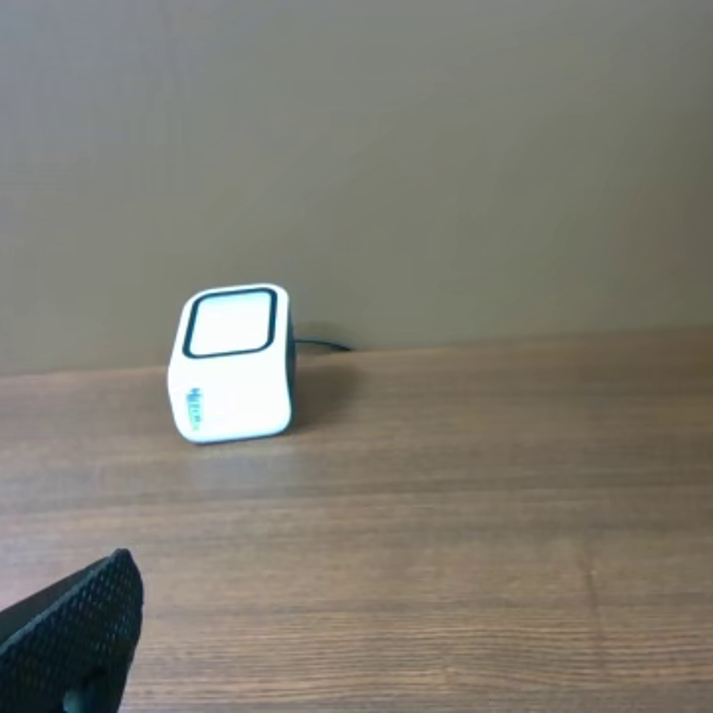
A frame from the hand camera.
(1) Measured side to side, is the white rounded scanner box @ x=230, y=369 larger than 0.2 m? Return a boolean.
Solution: False
(2) Depth of the white rounded scanner box @ x=230, y=369 from the viewer? Answer in a sentence.
Solution: It's 0.49 m away.
